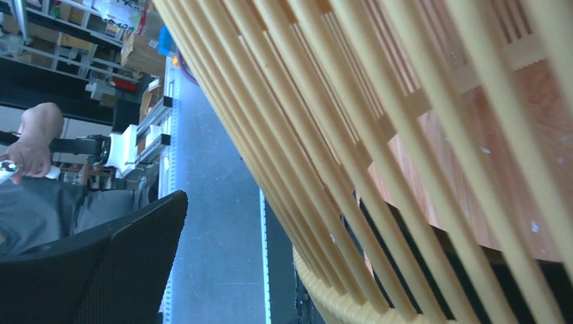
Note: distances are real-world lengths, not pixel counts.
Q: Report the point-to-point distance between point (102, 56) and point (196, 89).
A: 4506 millimeters
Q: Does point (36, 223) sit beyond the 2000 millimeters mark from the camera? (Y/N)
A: N
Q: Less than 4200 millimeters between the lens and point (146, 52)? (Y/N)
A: Y
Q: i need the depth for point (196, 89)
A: I'd estimate 670 millimeters.
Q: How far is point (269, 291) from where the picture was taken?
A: About 379 millimeters.
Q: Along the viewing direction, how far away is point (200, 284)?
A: Looks like 528 millimeters.
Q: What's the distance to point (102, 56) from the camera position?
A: It's roughly 4203 millimeters from the lens.
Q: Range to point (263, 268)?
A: 397 millimeters or so.
